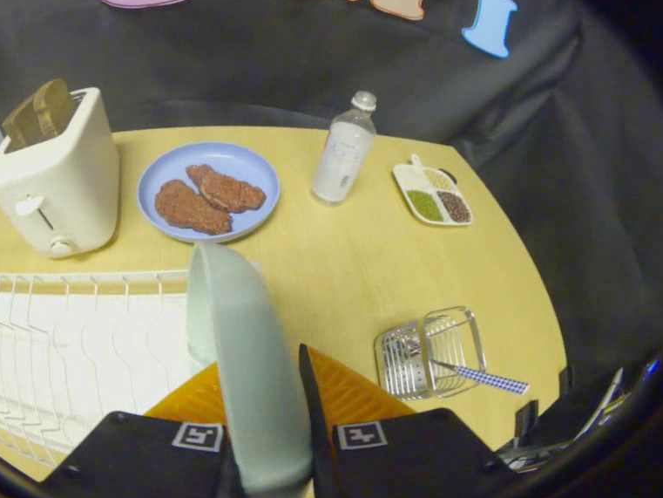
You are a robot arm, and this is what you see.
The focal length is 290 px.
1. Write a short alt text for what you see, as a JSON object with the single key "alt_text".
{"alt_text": "A gripper holds a pale green dish above a white dish rack, with a toaster, a plate of meat, a bottle and a wire basket nearby."}
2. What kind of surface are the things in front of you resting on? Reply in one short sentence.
They are on a light yellowish table with a wood-like top.
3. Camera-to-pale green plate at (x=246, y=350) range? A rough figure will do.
About 3 inches
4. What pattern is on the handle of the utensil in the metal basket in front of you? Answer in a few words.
Blue and white checks
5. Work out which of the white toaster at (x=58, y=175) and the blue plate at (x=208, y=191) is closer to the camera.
The white toaster
